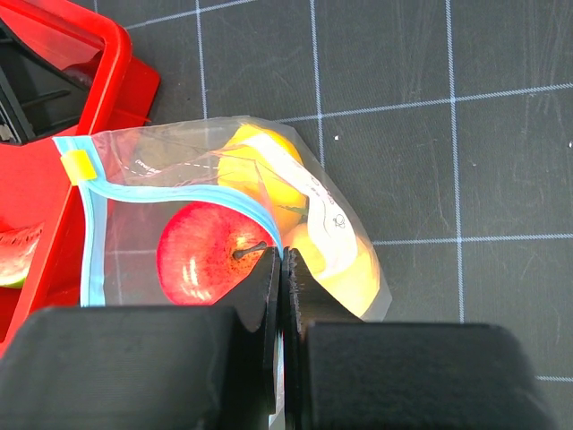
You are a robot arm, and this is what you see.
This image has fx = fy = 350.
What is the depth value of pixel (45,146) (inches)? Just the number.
14.2
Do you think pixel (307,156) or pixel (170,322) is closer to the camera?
pixel (170,322)
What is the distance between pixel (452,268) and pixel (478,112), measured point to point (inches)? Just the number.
4.8
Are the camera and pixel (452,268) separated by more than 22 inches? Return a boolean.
false
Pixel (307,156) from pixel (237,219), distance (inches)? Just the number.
5.1
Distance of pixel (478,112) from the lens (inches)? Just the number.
10.4
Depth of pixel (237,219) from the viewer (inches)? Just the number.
7.5
